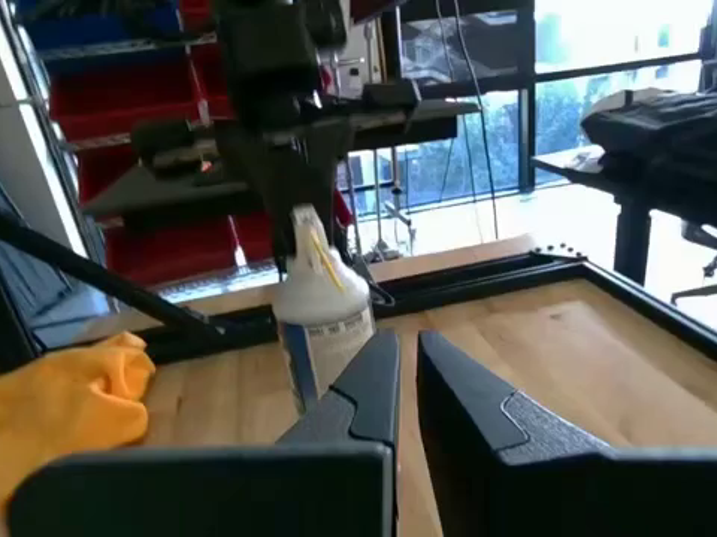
Seen from the camera, point (393, 26) lies at a depth of 1411 millimetres.
The range offset of point (417, 61) beyond point (166, 322) is 2731 millimetres.
From the viewpoint of this photo, point (614, 297) is 594 millimetres away.
Point (115, 151) appears at a camera distance of 2252 millimetres.
The picture puts point (271, 99) at a depth of 301 millimetres.
The actual distance between point (614, 297) and point (417, 61) is close to 3094 millimetres.
The camera sees point (302, 242) at a depth of 294 millimetres.
The direct distance between point (302, 242) and point (393, 26) works out to 1325 millimetres.
